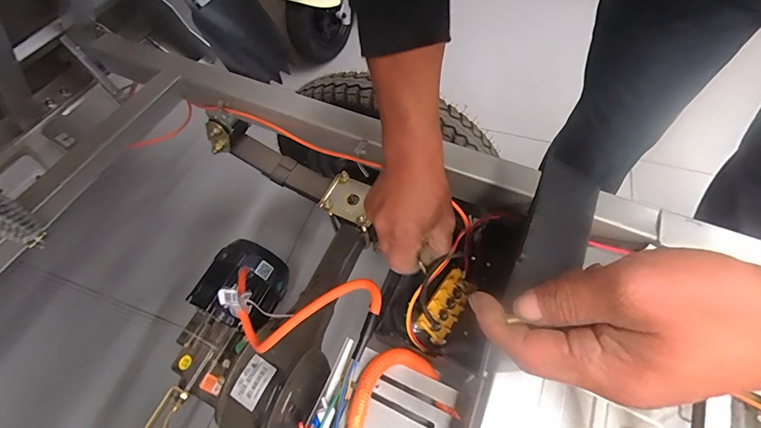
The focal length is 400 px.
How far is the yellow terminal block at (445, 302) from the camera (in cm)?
45.7
